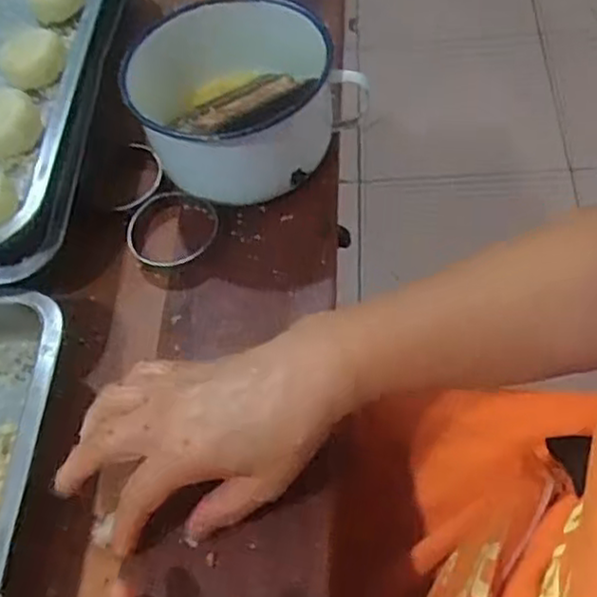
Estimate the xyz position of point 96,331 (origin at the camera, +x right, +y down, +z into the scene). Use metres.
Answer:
(-0.143, 0.023, 0.498)

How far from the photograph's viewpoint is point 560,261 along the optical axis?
0.374 meters

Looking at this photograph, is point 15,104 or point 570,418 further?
point 15,104

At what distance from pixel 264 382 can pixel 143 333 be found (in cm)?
16.0

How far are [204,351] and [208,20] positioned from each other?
25.9 cm

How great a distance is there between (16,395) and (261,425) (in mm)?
198

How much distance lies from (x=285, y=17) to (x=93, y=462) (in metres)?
0.348

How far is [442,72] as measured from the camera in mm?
1483

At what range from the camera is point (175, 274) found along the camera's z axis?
51.0 cm

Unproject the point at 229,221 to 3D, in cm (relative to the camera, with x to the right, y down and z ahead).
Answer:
(-5.2, -5.8, 53.1)

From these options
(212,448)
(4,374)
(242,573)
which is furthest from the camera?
(4,374)

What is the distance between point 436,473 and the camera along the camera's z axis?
20.81 inches

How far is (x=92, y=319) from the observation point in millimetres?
501

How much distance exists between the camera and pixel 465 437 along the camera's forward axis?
1.710 ft

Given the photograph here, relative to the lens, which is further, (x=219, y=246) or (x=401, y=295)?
(x=219, y=246)

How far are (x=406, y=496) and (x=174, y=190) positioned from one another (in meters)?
0.310

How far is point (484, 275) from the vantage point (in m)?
0.377

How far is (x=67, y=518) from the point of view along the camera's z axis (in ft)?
1.362

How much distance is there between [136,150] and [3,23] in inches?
8.09

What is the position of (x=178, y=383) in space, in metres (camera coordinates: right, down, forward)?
(-0.065, 0.047, 0.385)

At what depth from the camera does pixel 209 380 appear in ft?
1.238

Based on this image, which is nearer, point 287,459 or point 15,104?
point 287,459

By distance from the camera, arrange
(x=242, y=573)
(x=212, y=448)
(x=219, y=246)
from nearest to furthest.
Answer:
(x=212, y=448) → (x=242, y=573) → (x=219, y=246)
